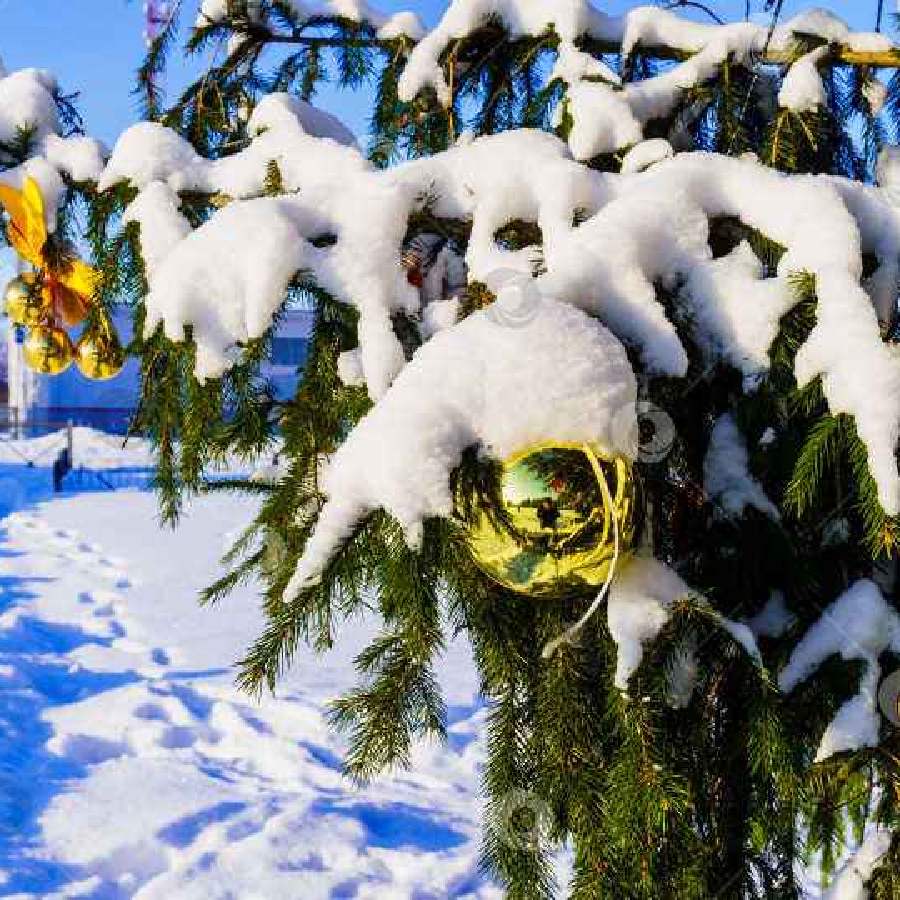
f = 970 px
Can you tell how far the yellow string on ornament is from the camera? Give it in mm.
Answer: 701
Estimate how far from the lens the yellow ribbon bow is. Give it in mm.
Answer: 1149
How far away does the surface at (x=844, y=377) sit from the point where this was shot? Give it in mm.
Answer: 754
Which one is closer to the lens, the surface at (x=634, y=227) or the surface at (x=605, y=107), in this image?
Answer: surface at (x=634, y=227)
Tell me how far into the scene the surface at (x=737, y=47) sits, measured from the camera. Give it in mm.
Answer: 1200
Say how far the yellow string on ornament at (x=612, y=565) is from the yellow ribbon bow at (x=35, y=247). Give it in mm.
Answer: 789
